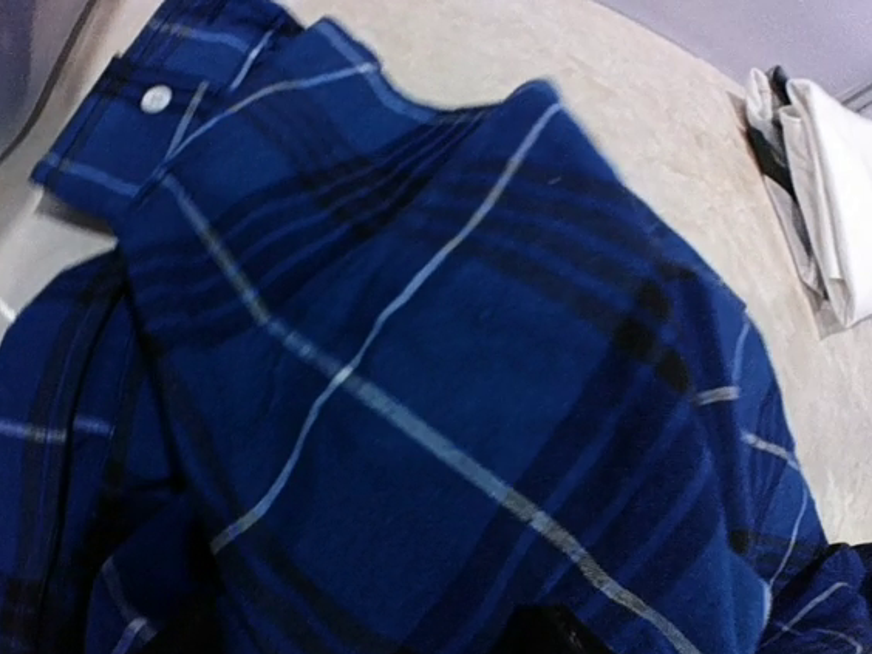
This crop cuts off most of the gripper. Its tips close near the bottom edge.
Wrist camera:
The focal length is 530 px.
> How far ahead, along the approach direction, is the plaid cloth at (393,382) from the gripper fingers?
4.2 centimeters or so.
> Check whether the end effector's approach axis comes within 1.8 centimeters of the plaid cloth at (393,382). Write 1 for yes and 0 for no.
0
